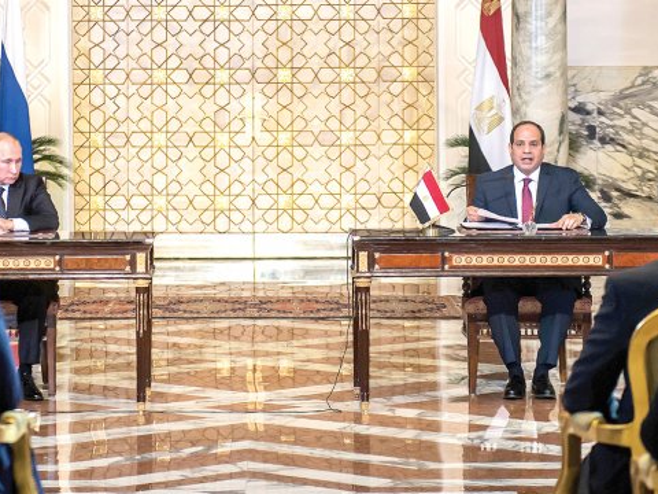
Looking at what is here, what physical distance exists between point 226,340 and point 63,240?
3.24m

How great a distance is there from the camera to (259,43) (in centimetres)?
1443

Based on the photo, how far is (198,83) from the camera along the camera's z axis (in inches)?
569

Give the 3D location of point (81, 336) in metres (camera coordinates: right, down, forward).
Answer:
(-1.58, 0.57, 10.80)

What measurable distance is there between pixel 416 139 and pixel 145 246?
23.6 feet

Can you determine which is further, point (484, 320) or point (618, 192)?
point (618, 192)

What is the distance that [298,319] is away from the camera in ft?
38.1

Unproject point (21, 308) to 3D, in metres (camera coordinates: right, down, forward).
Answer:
(-1.44, 0.29, 7.92)

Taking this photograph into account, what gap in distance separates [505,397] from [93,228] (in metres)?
7.26

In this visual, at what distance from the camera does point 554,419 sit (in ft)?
24.4

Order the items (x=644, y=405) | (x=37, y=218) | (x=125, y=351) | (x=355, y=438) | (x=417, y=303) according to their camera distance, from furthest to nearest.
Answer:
(x=417, y=303) → (x=125, y=351) → (x=37, y=218) → (x=355, y=438) → (x=644, y=405)

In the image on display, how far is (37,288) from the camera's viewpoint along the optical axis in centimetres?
793

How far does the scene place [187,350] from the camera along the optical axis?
10028 millimetres

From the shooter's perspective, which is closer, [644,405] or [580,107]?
[644,405]

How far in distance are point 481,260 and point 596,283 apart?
584cm

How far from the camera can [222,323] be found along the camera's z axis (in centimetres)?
1148

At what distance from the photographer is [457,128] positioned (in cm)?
1353

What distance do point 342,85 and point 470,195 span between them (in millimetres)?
3192

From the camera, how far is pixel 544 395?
26.2ft

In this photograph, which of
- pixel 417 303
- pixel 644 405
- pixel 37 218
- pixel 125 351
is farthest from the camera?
pixel 417 303

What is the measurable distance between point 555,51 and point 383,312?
7.30 ft

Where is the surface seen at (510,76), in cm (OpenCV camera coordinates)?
(133, -126, 1258)

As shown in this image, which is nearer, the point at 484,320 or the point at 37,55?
the point at 484,320
